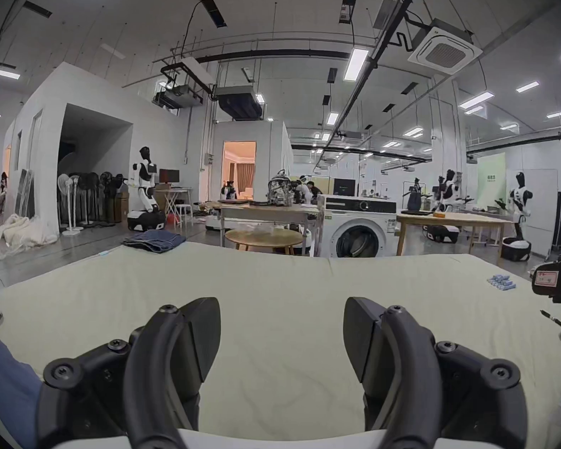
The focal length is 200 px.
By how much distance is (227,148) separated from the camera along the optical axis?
261.56 inches

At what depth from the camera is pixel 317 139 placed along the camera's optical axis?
810.1cm

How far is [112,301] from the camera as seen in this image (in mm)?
406

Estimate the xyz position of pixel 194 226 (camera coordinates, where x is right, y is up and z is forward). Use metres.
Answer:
(-1.897, -0.056, 4.234)

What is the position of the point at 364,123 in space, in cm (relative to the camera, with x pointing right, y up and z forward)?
(376.5, 440.0, 775.9)

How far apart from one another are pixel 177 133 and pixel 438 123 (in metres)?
8.631

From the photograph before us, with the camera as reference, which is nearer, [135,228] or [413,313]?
[413,313]

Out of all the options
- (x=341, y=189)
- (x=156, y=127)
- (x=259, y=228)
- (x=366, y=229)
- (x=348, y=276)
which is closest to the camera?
(x=348, y=276)

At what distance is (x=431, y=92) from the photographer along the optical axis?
4.302m

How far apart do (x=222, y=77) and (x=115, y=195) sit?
4980 mm

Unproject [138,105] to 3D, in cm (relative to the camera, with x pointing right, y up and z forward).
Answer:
(-356.1, 289.4, 366.1)

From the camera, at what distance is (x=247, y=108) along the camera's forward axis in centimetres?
527.2

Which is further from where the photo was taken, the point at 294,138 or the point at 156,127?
the point at 294,138

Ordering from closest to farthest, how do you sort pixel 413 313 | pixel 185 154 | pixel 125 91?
pixel 413 313 → pixel 125 91 → pixel 185 154

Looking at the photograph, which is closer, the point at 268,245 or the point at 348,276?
the point at 348,276

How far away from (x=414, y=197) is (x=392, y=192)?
640.0 centimetres

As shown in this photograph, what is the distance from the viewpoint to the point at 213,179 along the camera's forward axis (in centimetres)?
650.7

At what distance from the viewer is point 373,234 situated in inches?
59.67

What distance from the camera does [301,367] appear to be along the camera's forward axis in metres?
0.333

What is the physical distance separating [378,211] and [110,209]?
500.4cm

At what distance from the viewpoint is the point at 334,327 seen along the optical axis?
0.459m

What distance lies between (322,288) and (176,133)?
646.8 centimetres

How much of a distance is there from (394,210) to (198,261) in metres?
1.419
